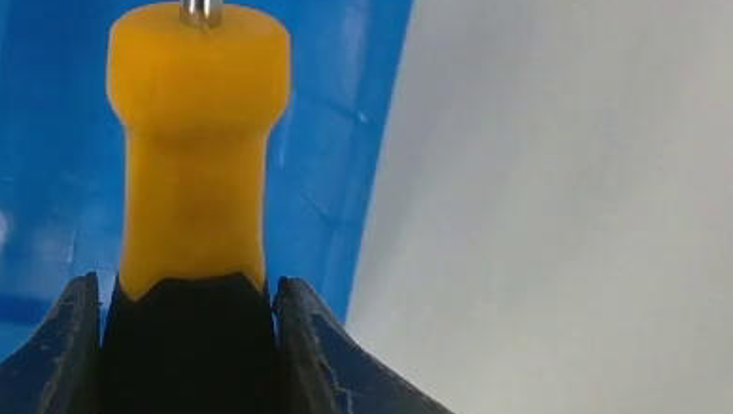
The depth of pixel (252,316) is 13.0 centimeters.
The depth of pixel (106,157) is 35.5 centimeters.
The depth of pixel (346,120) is 29.1 centimeters.
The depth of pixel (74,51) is 33.9 centimeters.
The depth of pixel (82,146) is 35.1 centimeters.
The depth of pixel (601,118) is 42.0 centimeters.
